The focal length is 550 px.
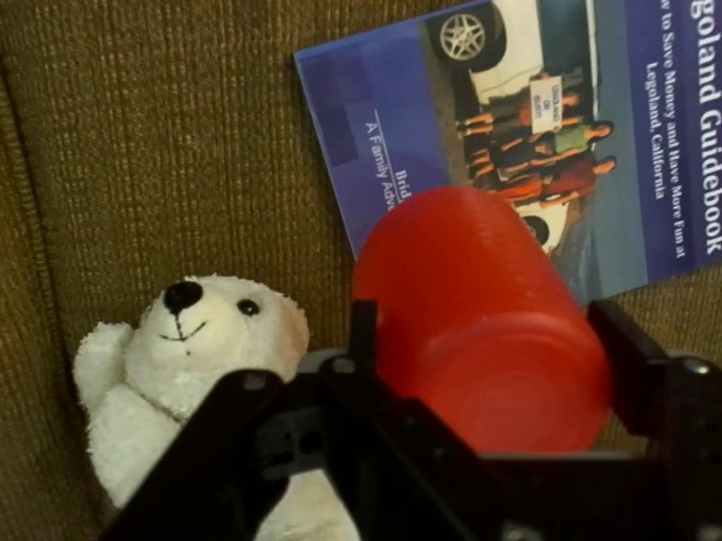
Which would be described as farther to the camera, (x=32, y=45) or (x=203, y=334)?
(x=32, y=45)

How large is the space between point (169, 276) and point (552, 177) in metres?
0.183

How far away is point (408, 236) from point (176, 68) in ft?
0.403

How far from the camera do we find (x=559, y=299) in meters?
0.150

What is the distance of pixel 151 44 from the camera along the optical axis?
225mm

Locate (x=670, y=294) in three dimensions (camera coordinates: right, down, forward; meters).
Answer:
(0.169, 0.013, 0.296)

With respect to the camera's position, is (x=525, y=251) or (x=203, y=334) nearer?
(x=525, y=251)

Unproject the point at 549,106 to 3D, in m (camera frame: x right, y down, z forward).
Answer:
(0.085, -0.074, 0.245)

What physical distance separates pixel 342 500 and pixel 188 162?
0.561ft

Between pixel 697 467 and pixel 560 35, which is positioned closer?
pixel 697 467

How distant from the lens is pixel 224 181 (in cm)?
24.3

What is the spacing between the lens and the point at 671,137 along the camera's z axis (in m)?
0.259

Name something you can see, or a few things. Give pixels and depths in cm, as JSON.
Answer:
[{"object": "white plush bear", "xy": [201, 345], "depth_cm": 20.1}, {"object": "book", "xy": [713, 143], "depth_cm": 26.3}]

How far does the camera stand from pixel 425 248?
6.87 inches

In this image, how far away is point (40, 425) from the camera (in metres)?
0.274

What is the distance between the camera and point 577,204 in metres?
0.263

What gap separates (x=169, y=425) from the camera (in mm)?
210

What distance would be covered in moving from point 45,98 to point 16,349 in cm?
11.5
